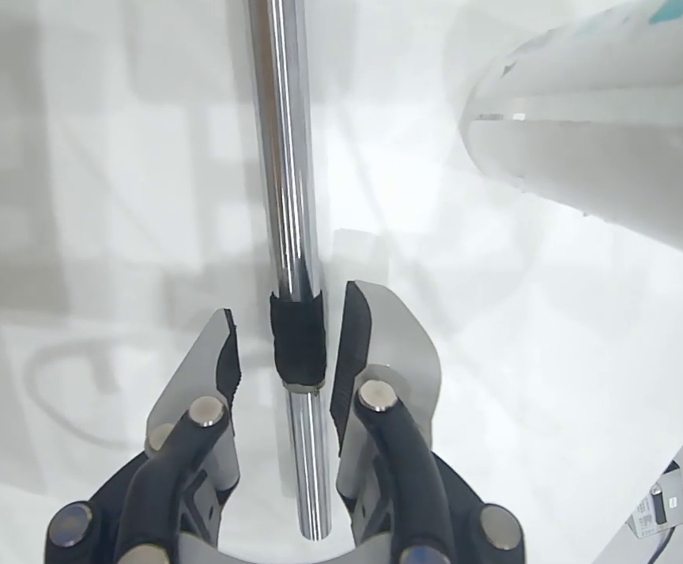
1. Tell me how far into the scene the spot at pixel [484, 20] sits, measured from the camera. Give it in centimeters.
approximately 11.3 cm
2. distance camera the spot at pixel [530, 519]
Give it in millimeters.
approximately 193 mm
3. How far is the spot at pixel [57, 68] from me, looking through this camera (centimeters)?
approximately 11.3 cm
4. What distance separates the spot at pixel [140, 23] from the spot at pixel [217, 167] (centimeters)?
approximately 4.8 cm
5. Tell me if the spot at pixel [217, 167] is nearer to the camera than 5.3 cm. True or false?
false
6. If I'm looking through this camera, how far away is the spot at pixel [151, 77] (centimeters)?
approximately 11.5 cm
